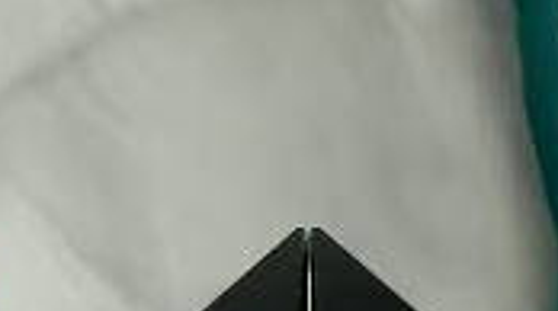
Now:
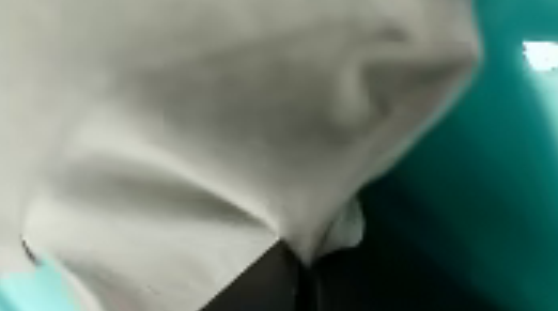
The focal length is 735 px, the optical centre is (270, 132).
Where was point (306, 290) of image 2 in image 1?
on the gripper
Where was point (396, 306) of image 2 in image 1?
on the gripper
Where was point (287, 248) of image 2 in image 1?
on the gripper
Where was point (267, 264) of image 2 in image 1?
on the gripper
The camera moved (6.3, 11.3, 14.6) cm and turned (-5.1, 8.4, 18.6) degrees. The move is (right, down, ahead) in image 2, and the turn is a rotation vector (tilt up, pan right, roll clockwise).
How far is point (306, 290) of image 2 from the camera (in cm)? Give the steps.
Same point in image 1: it moves with the camera, so can't triangulate
Depth ≈ 14.3 cm
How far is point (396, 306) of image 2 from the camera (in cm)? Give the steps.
Same point in image 1: it moves with the camera, so can't triangulate
Depth ≈ 12.2 cm
